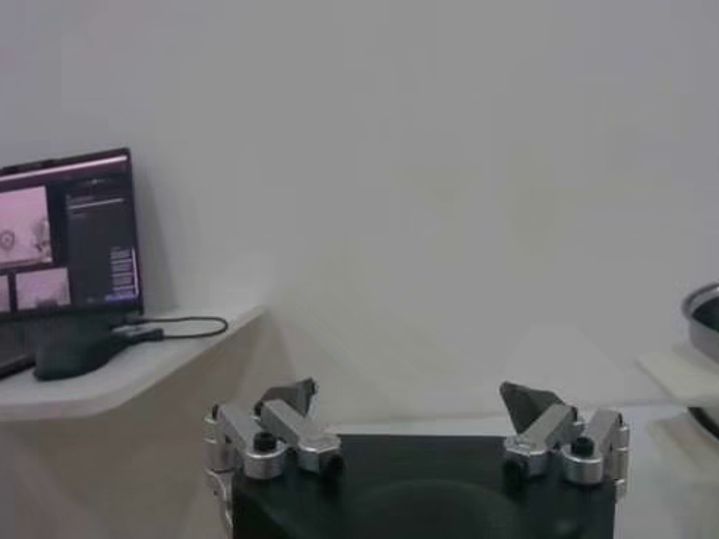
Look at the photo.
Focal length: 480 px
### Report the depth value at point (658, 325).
Looks like 633 mm.

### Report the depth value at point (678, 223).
Looks like 615 mm.

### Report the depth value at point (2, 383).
Looks like 509 mm.

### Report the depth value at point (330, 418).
Looks like 758 mm.

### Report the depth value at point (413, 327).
Looks like 712 mm.

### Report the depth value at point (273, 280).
Looks like 755 mm.

